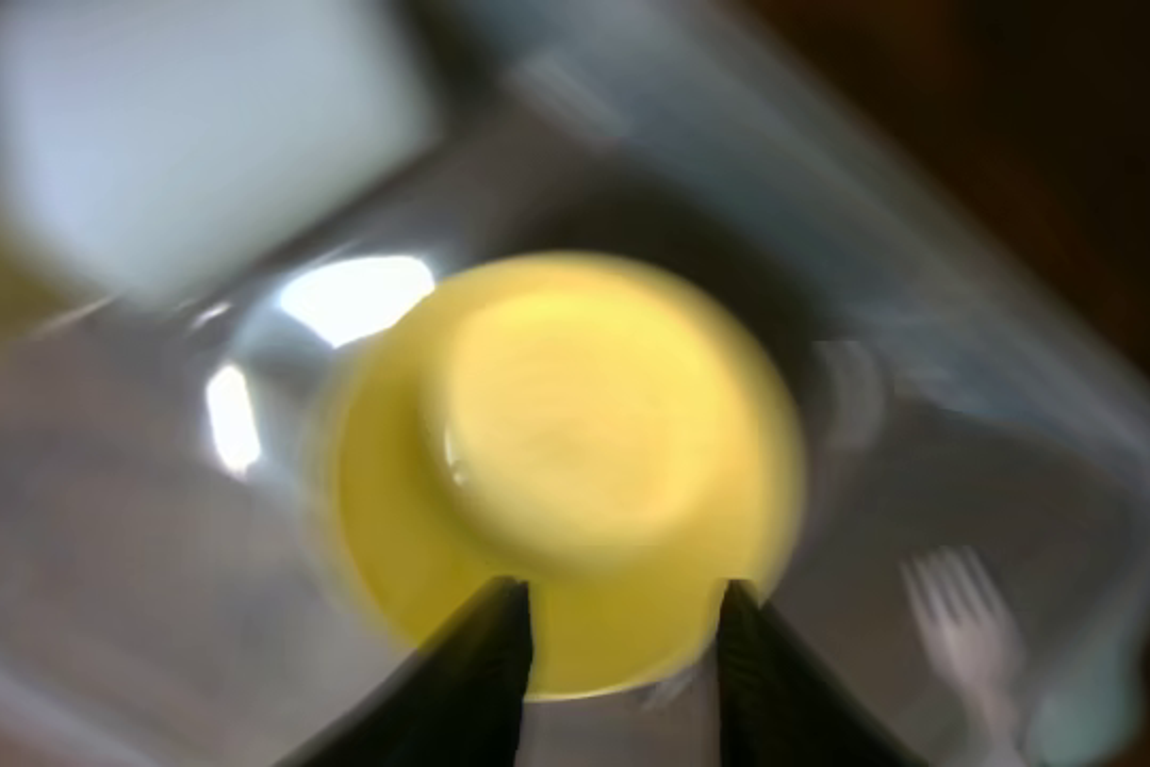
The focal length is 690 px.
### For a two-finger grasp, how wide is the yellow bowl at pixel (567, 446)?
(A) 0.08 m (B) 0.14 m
B

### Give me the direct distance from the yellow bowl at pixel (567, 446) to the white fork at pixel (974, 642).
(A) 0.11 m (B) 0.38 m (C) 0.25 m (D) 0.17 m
D

